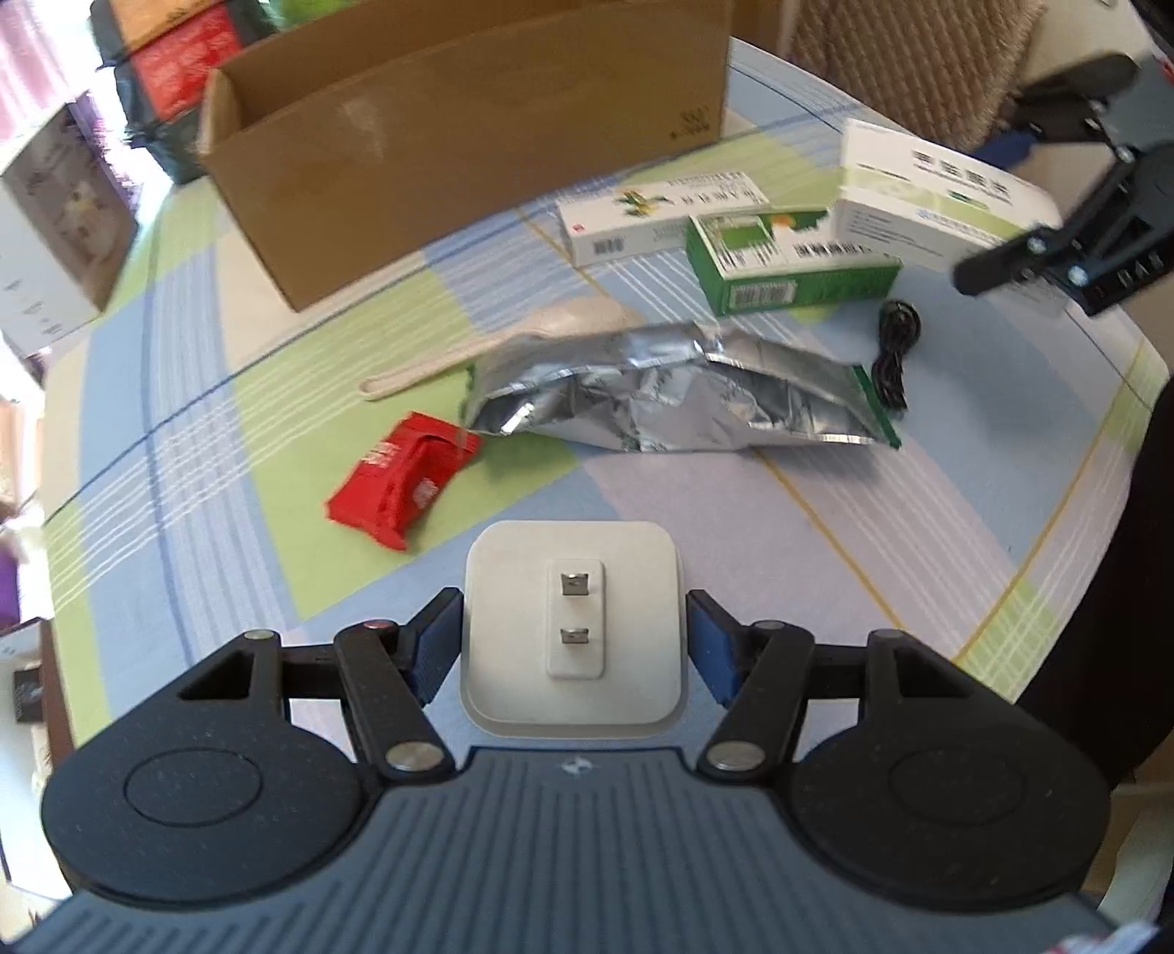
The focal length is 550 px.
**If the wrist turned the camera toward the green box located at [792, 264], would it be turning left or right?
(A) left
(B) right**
(B) right

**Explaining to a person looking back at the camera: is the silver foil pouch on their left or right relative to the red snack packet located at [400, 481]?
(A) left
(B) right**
(A) left

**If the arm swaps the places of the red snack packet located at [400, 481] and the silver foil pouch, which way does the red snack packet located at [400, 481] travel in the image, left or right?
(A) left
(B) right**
(B) right

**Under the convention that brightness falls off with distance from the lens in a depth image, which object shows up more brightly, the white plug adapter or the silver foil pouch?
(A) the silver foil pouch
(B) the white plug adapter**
(B) the white plug adapter

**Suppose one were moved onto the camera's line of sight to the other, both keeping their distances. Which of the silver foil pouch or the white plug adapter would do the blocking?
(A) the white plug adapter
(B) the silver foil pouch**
(A) the white plug adapter

